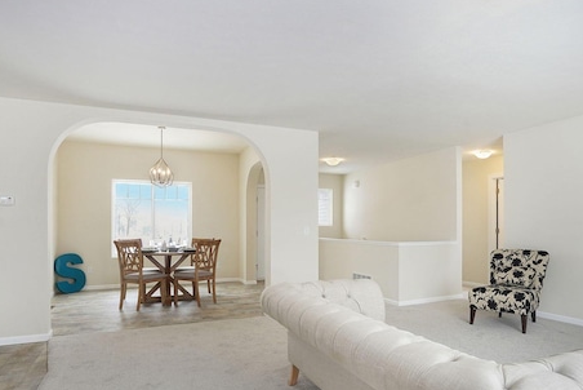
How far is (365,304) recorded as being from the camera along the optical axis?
2.92 metres

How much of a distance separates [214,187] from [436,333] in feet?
18.8

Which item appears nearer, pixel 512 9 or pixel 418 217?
pixel 512 9

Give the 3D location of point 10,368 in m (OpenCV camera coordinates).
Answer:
(-2.26, 1.42, 3.54)

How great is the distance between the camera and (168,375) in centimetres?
317

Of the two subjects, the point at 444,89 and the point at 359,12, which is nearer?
the point at 359,12

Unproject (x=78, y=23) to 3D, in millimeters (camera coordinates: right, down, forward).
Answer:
(-1315, -1055, 2853)

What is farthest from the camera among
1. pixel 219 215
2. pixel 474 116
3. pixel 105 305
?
pixel 219 215

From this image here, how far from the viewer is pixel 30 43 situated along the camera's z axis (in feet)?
10.5

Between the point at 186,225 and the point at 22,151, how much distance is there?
4.21 m

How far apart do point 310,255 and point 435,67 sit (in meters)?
3.09

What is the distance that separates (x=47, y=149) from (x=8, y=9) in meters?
2.14

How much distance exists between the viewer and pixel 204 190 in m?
8.61

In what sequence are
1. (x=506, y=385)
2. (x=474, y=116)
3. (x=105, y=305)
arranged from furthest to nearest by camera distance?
(x=105, y=305)
(x=474, y=116)
(x=506, y=385)

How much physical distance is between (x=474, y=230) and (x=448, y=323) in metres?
3.51

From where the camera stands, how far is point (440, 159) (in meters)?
6.69

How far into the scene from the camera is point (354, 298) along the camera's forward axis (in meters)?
2.91

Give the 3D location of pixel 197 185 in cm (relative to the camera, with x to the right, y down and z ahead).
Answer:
(-183, -17, 858)

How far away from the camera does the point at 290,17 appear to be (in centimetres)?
264

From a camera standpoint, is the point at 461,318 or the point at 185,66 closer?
the point at 185,66

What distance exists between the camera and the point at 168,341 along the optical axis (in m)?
4.12

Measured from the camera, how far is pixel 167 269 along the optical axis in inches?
243

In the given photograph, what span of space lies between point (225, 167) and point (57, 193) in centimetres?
295
